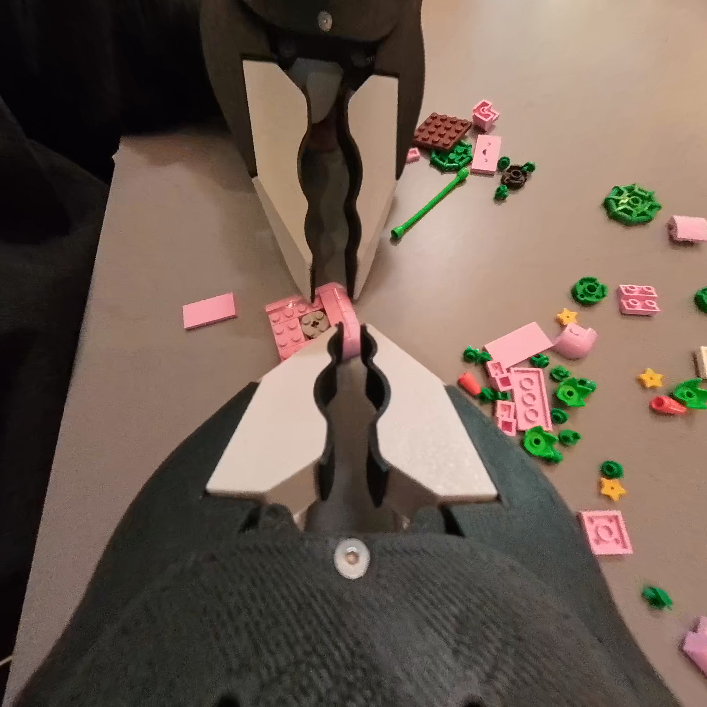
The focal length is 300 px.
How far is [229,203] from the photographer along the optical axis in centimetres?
21.2

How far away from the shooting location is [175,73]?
21.3 centimetres

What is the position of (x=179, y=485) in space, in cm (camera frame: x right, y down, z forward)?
(-3.8, 2.9, 6.5)

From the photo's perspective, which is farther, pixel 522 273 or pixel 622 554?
pixel 522 273

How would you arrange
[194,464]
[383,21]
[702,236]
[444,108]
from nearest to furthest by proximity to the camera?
[194,464], [383,21], [702,236], [444,108]

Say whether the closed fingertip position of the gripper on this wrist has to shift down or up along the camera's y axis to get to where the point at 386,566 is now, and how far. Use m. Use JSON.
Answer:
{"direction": "down", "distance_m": 0.050}

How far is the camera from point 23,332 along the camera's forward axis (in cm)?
15.9

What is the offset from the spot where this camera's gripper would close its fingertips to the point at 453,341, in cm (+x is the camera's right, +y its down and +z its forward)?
(5.6, 0.8, 1.4)

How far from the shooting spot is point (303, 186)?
0.693ft

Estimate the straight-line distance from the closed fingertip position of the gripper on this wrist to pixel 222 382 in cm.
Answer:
8.3

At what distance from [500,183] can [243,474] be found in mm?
229

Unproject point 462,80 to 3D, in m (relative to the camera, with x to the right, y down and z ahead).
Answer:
(0.086, -0.214, 0.232)

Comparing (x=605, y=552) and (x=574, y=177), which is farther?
(x=574, y=177)

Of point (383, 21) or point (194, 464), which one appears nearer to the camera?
point (194, 464)

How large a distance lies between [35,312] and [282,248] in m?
0.15

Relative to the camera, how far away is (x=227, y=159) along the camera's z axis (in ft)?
0.74

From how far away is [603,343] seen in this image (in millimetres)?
159

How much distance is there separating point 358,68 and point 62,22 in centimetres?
22.9

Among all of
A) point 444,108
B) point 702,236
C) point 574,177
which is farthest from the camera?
point 444,108

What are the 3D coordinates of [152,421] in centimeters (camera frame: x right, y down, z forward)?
(-11.2, 3.8, 16.5)

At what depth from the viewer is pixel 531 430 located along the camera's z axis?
144mm

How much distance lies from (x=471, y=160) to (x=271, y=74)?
14.3 cm

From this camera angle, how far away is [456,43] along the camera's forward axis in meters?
0.25

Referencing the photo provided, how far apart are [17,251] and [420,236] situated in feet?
0.78

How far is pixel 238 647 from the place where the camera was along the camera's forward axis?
0.04m

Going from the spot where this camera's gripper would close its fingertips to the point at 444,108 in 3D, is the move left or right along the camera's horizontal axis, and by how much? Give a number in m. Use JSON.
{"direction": "right", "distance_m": 0.069}

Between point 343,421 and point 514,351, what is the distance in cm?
9.8
